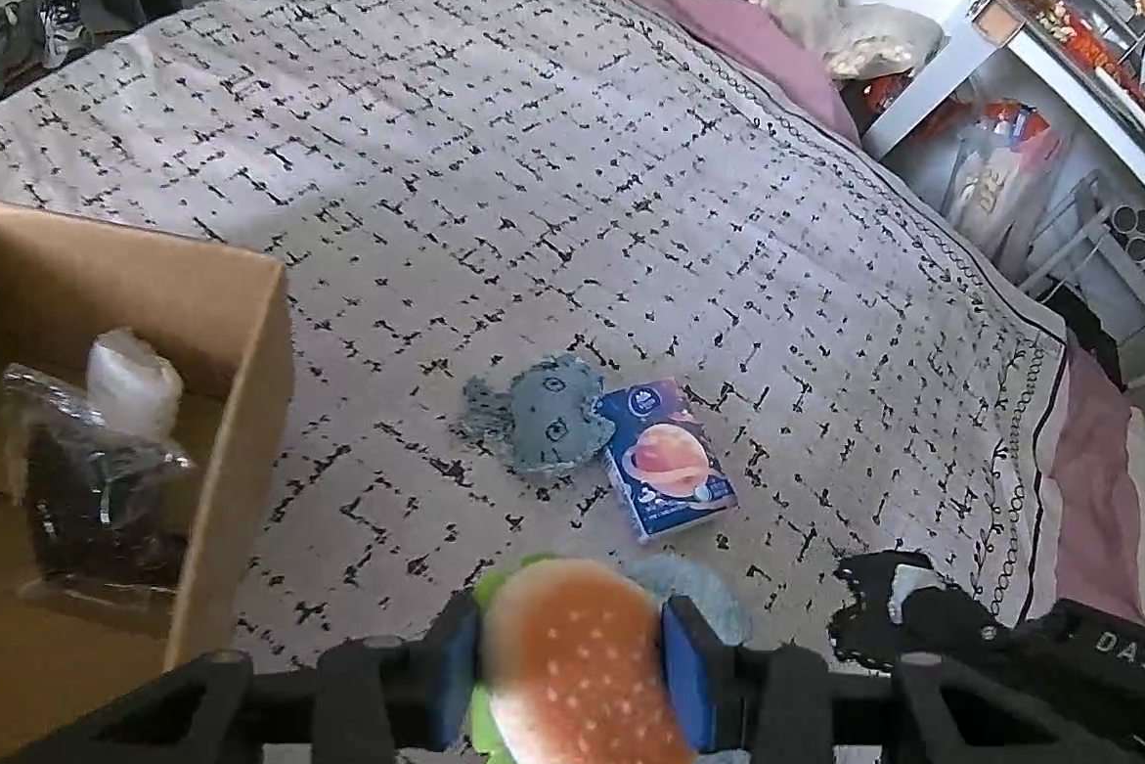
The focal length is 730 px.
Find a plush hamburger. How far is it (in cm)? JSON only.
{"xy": [579, 701], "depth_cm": 11.8}
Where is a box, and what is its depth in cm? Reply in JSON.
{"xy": [666, 471], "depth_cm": 32.7}
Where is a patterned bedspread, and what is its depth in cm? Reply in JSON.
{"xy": [486, 162], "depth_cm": 44.3}
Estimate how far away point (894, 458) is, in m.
0.42
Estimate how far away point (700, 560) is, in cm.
33.6
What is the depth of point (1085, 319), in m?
1.00
